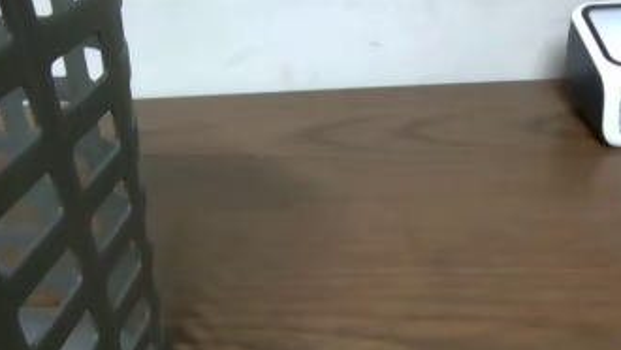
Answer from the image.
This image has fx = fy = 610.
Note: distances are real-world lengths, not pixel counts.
Between pixel <113, 72> and pixel <305, 335>, the distance is 19.0 cm.
The range from the camera to pixel <324, 326> is 33.8 cm.
The depth of pixel <612, 113> is 44.7 cm.
